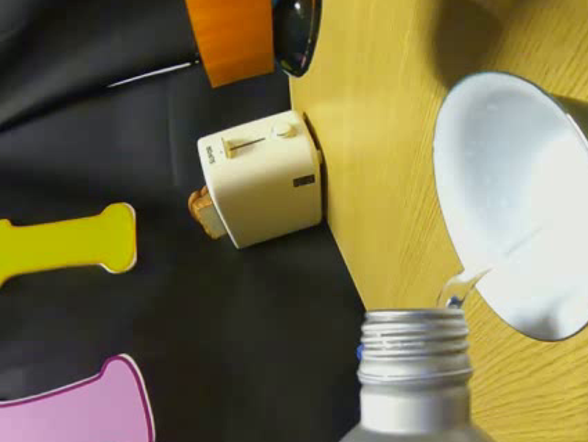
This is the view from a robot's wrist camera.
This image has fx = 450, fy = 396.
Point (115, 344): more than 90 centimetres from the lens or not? no
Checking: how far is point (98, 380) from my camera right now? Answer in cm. 53.8 centimetres
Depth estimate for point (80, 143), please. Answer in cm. 82.4 centimetres
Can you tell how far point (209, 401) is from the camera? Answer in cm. 52.9 centimetres
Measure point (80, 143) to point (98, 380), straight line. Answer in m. 0.534 metres
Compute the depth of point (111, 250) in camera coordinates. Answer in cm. 69.8 centimetres
